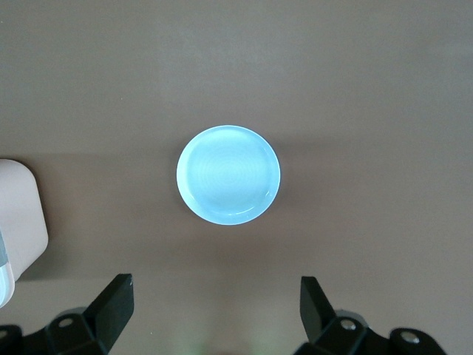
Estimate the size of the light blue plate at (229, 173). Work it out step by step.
True size: about 18.5 cm
Opposite edges: (177, 175), (279, 175)
Apparent size = 279 - 177 = 102 px
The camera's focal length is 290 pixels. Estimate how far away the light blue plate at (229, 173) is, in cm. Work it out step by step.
Distance = focal length * true size / apparent size = 290 * 18.5 / 102 = 52.6 cm
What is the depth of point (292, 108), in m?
0.498
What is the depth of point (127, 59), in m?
0.471
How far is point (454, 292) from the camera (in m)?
0.610
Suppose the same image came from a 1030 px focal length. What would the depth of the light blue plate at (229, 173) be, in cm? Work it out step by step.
Distance = focal length * true size / apparent size = 1030 * 18.5 / 102 = 186.8 cm
